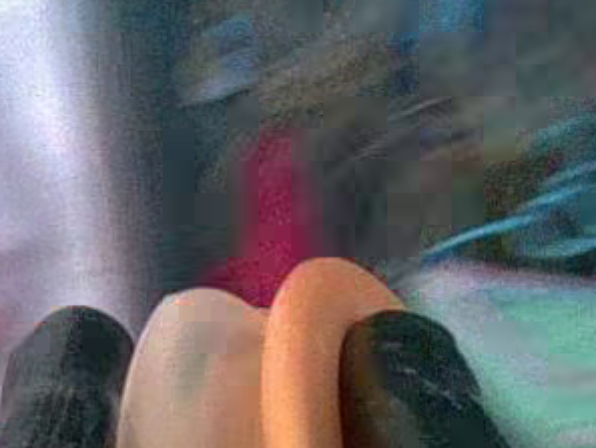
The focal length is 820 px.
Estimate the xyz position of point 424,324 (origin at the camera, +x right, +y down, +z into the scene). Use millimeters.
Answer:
(14, 11, 93)

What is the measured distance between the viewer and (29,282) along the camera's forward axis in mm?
654

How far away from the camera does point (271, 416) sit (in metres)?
0.08

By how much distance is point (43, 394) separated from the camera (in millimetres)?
75

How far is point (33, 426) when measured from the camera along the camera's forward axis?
0.227 feet

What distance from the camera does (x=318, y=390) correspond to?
85mm

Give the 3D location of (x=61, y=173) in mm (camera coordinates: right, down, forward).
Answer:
(-195, -42, 657)

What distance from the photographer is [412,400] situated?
7.7cm

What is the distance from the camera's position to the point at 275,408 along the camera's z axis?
3.24 inches

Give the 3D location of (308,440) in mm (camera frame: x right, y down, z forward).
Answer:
(1, 21, 78)

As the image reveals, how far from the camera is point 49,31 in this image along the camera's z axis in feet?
2.11

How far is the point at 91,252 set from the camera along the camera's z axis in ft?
2.24
